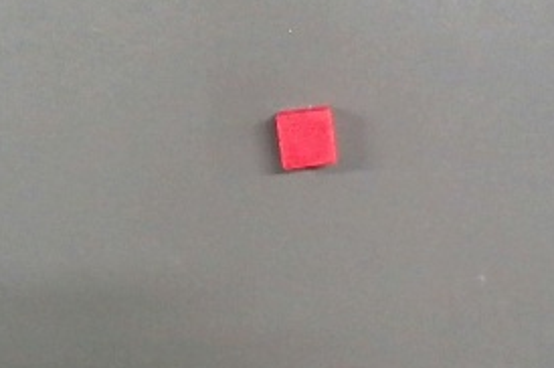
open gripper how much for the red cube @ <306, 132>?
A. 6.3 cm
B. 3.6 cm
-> B. 3.6 cm
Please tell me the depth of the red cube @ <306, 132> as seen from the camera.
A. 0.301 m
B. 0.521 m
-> B. 0.521 m
